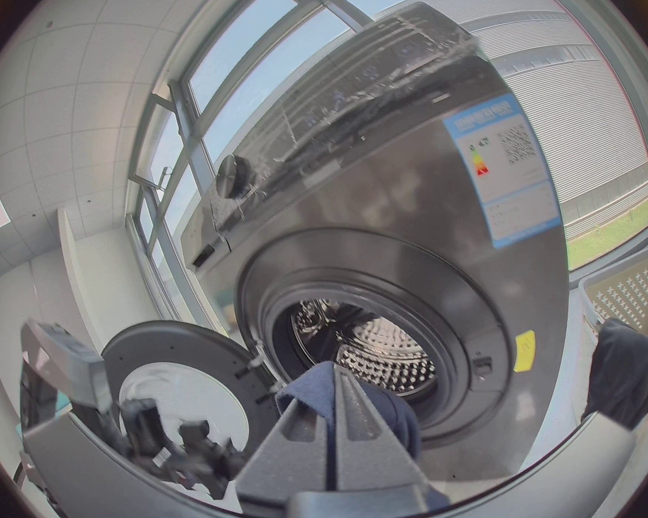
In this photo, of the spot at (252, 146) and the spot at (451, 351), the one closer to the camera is the spot at (451, 351).
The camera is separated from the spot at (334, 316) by 63cm.
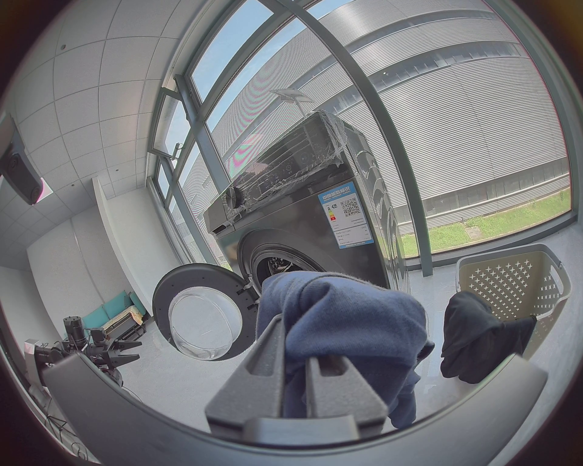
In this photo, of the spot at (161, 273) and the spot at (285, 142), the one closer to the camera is the spot at (285, 142).
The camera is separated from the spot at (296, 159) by 26cm.
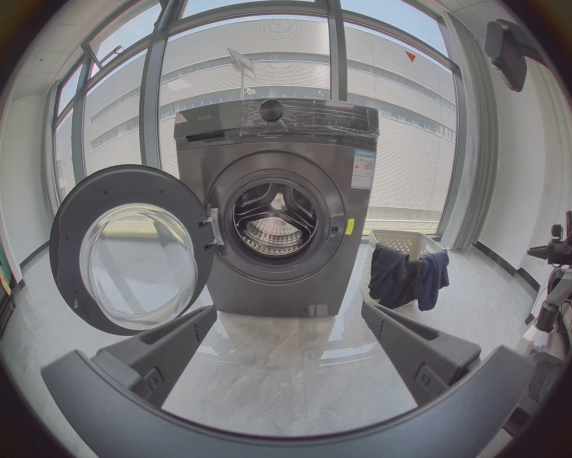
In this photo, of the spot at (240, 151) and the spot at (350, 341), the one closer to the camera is the spot at (240, 151).
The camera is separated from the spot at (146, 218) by 27cm.
